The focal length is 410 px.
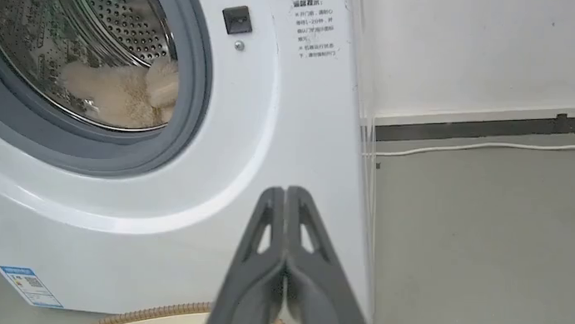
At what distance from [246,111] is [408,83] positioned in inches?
23.63

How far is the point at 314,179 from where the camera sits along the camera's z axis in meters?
0.412

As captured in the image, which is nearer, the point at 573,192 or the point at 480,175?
the point at 573,192

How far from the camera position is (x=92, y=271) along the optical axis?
59.8 cm

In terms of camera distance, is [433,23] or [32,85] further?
[433,23]

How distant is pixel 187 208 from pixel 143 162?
0.077m

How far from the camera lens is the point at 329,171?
0.402m

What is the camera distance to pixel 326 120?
1.208ft

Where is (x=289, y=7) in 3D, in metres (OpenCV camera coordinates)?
(0.001, -0.119, 0.317)

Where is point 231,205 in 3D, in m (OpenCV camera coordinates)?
(-0.063, 0.048, 0.452)

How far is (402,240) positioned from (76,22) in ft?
2.200

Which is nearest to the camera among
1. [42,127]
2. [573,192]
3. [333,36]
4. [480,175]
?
[333,36]

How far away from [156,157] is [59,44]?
0.304 m

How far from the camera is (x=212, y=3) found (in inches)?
13.65

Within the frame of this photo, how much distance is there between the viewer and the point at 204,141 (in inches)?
17.13

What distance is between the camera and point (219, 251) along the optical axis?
1.664 feet

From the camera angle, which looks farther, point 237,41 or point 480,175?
point 480,175

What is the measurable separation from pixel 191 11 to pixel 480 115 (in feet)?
2.466

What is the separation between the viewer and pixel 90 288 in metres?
0.631

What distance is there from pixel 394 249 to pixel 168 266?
40.5 cm

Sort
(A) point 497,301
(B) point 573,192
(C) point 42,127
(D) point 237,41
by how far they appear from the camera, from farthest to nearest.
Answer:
1. (B) point 573,192
2. (A) point 497,301
3. (C) point 42,127
4. (D) point 237,41

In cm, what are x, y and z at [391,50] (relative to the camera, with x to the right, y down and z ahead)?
(21.6, -23.5, 86.8)

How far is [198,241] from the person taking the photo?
1.649 ft
